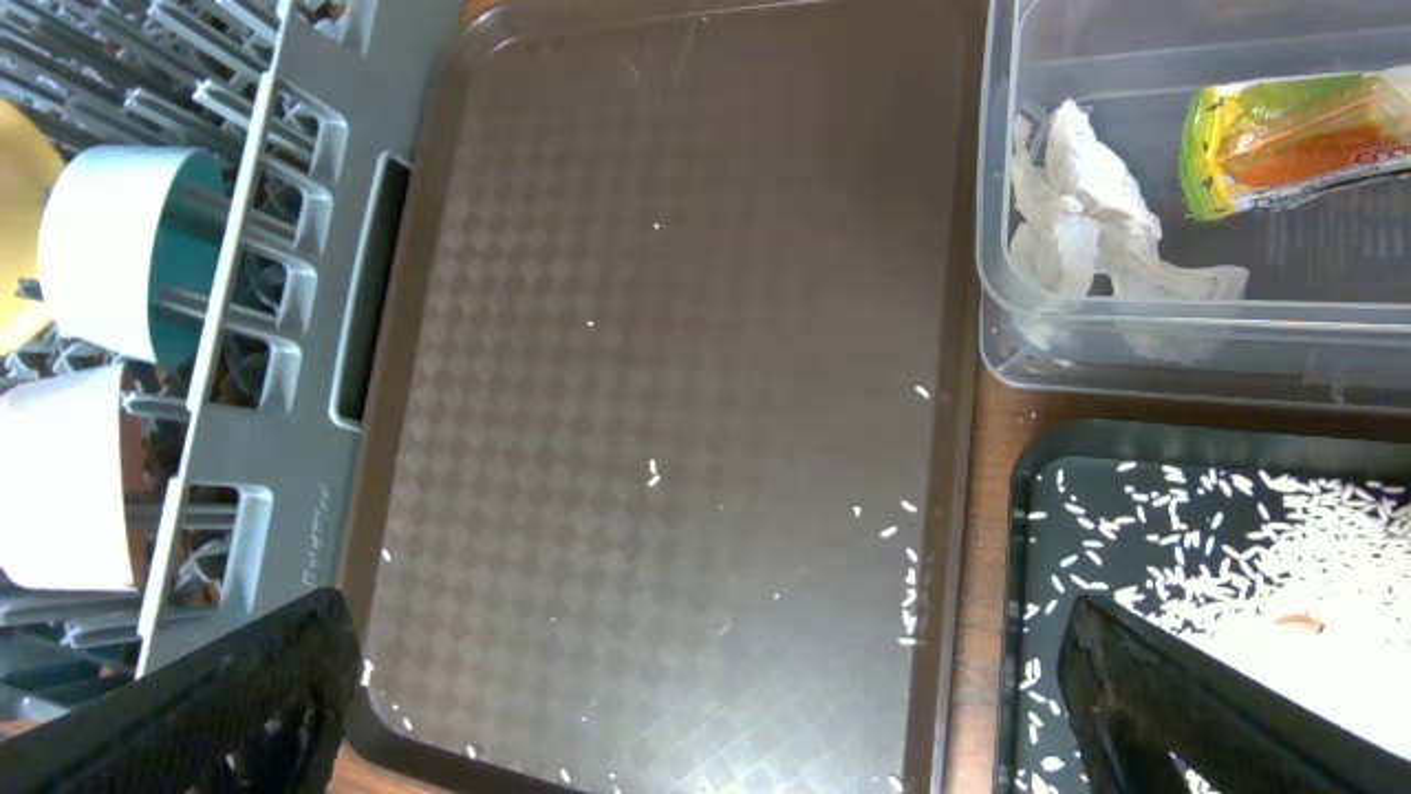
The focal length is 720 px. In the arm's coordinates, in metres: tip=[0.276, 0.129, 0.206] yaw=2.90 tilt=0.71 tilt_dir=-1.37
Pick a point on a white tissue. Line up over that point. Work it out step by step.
White tissue: pixel (1090, 230)
Spot straight below the gripper: (883, 579)
Error right in the picture ~ 0.084 m
Error up in the picture ~ 0.128 m
Picture right, in the arm's axes = (cos(yaw), sin(yaw)) = (cos(2.90), sin(2.90)) = (-0.971, 0.239)
Picture up, in the arm's axes = (-sin(yaw), cos(yaw)) = (-0.239, -0.971)
Move = error right * picture right + error up * picture up = 0.084 * (-0.971, 0.239) + 0.128 * (-0.239, -0.971) = (-0.112, -0.104) m
Goal = tip + move = (0.276, 0.129) + (-0.112, -0.104) = (0.164, 0.025) m
Distance to move = sqrt((-0.112)**2 + (-0.104)**2) = 0.153 m
Lined up before moving (within 0.02 m)? 0.153 >= 0.02, so no
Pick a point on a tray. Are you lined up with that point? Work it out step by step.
Tray: pixel (673, 387)
Spot straight below the gripper: (883, 579)
Error right in the picture ~ -0.091 m
Error up in the picture ~ 0.086 m
Picture right, in the arm's axes = (cos(yaw), sin(yaw)) = (cos(2.90), sin(2.90)) = (-0.971, 0.239)
Picture up, in the arm's axes = (-sin(yaw), cos(yaw)) = (-0.239, -0.971)
Move = error right * picture right + error up * picture up = -0.091 * (-0.971, 0.239) + 0.086 * (-0.239, -0.971) = (0.068, -0.105) m
Goal = tip + move = (0.276, 0.129) + (0.068, -0.105) = (0.344, 0.024) m
Distance to move = sqrt(0.068**2 + (-0.105)**2) = 0.125 m
Lined up (within 0.02 m)? 0.125 >= 0.02, so no
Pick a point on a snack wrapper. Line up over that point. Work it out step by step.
Snack wrapper: pixel (1286, 135)
Spot straight below the gripper: (883, 579)
Error right in the picture ~ 0.149 m
Error up in the picture ~ 0.156 m
Picture right, in the arm's axes = (cos(yaw), sin(yaw)) = (cos(2.90), sin(2.90)) = (-0.971, 0.239)
Picture up, in the arm's axes = (-sin(yaw), cos(yaw)) = (-0.239, -0.971)
Move = error right * picture right + error up * picture up = 0.149 * (-0.971, 0.239) + 0.156 * (-0.239, -0.971) = (-0.182, -0.116) m
Goal = tip + move = (0.276, 0.129) + (-0.182, -0.116) = (0.094, 0.013) m
Distance to move = sqrt((-0.182)**2 + (-0.116)**2) = 0.216 m
Lined up before moving (within 0.02 m)? 0.216 >= 0.02, so no
